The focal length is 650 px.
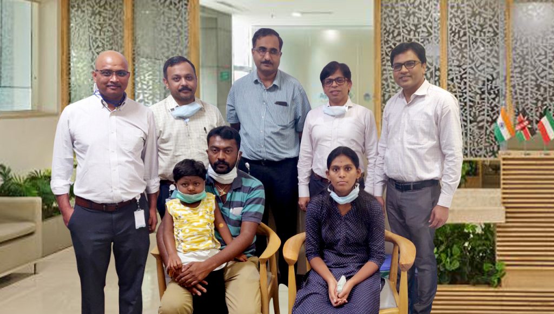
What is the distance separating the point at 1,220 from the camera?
5.89 metres

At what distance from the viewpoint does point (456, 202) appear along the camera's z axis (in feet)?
18.6

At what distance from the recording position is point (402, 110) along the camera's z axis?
356cm

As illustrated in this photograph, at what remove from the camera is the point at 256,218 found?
10.7 ft

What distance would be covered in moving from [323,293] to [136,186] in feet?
3.48

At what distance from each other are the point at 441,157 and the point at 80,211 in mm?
1901

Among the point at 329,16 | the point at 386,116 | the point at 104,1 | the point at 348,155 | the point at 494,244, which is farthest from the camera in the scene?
the point at 329,16

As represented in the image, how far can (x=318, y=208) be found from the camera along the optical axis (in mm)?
3121

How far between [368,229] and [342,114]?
92 centimetres

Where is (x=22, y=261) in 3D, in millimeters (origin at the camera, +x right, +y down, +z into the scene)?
(-2220, 915, 5645)

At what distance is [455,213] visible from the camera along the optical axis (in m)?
4.87

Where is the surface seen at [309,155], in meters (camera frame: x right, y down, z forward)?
(0.19, -0.01, 3.89)

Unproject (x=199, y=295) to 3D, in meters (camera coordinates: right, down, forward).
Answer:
(-0.37, 0.66, 3.08)

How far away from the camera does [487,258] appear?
202 inches

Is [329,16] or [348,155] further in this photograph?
[329,16]

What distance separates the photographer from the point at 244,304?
10.0ft

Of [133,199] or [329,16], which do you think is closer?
[133,199]

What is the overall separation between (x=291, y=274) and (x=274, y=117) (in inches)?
48.1

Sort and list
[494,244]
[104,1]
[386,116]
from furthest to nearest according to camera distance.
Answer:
[104,1] > [494,244] > [386,116]

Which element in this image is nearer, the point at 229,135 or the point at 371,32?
the point at 229,135

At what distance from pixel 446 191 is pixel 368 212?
1.90 feet

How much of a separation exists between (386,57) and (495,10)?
3.51ft

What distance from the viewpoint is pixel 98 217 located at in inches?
123
